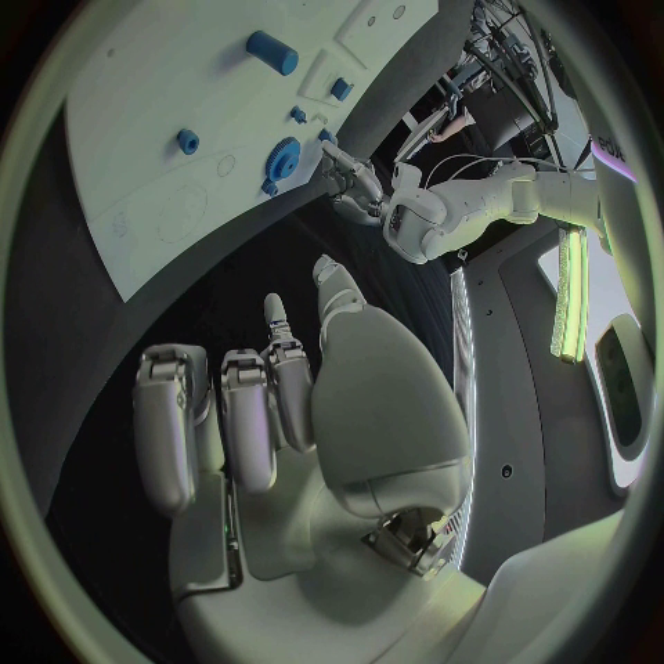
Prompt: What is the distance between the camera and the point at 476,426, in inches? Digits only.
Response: 42.3

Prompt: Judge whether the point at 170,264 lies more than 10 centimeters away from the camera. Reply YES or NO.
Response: YES

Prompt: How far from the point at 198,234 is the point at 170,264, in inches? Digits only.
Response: 2.0

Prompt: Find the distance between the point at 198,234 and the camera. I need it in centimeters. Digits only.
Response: 19.5

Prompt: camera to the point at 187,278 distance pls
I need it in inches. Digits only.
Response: 9.8

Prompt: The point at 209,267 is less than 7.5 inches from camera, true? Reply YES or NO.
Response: NO

